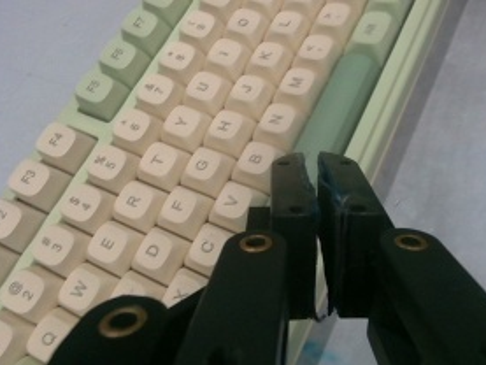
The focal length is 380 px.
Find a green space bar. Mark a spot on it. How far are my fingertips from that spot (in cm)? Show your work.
Where the fingertips would meet: pixel (308, 194), depth ≈ 10.8 cm
Green space bar: pixel (355, 76), depth ≈ 15.3 cm
Ahead = object depth - fingertip depth = 15.3 - 10.8 = 4.5 cm
Right of the fingertips ≈ 2.1 cm
Down from the fingertips ≈ -5.0 cm
Distance = √(ahead² + right² + down²) = √(4.5² + 2.1² + (-5.0)²) = 7.0 cm
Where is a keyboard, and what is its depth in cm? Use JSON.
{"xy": [227, 83], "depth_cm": 16.4}
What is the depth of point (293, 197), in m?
0.09
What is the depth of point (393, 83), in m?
0.16
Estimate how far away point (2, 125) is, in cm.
22.6
